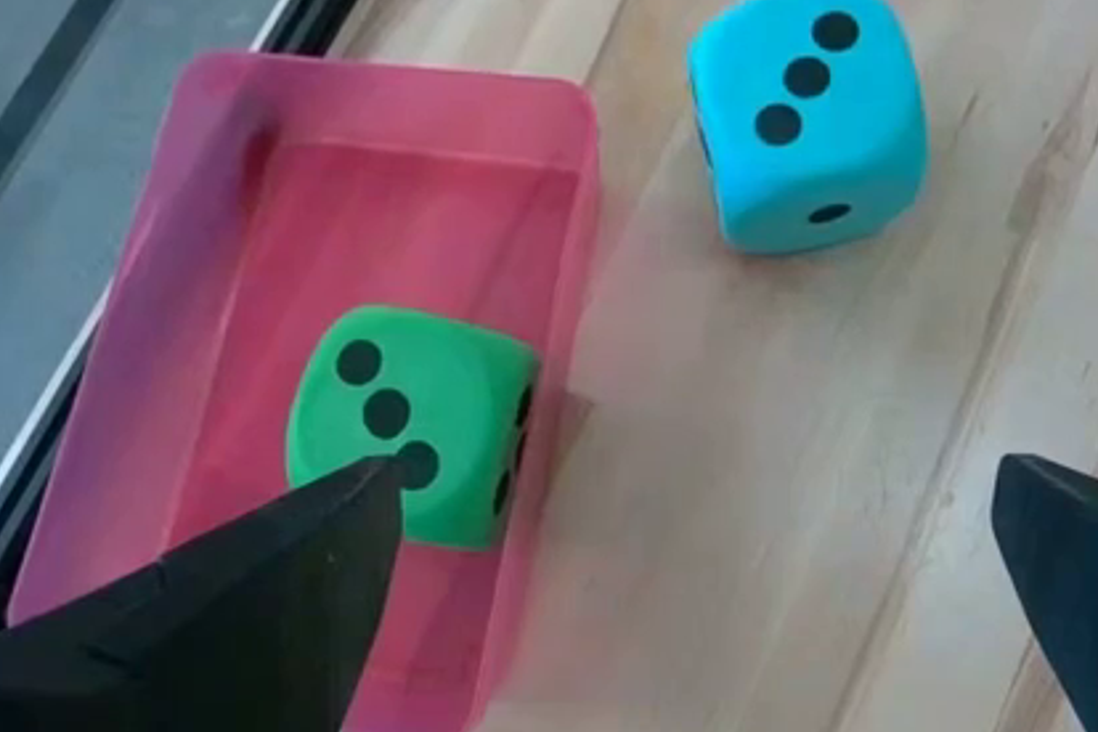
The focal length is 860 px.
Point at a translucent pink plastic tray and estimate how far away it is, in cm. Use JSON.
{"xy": [362, 184], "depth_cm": 41.7}
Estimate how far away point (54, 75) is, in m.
1.554
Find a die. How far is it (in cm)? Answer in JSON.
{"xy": [804, 75], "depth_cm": 31.5}
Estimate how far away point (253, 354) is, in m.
0.404
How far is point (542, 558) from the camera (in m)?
0.366
